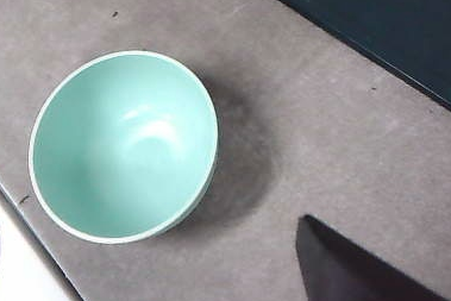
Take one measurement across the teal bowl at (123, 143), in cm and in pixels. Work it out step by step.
Actual span ≈ 11.5 cm
Edge pixels: (30, 147), (215, 147)
Apparent span = 215 - 30 = 185 px
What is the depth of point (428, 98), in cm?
32.6
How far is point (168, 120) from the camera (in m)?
0.37
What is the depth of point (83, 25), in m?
0.43
